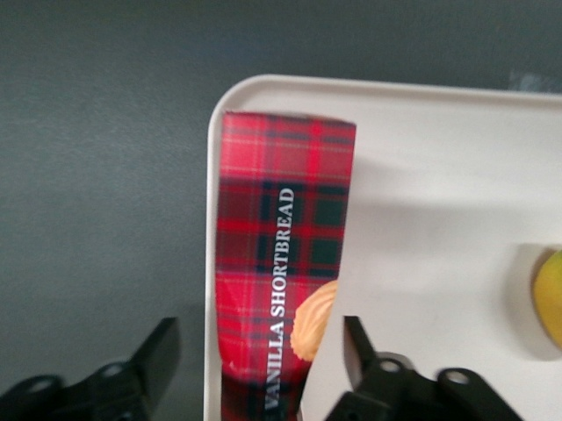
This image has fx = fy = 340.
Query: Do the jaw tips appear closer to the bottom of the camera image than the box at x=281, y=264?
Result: Yes.
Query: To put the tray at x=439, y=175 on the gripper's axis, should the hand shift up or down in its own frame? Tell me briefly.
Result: The gripper should go up.
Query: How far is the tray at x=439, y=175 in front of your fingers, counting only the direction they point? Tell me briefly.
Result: The tray at x=439, y=175 is 6.0 cm ahead.
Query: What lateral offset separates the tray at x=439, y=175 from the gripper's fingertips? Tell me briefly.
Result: Probably 11.0 cm right.
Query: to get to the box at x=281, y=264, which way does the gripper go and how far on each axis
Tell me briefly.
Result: Go 1.1 cm right, 4.7 cm up and 5.4 cm back.
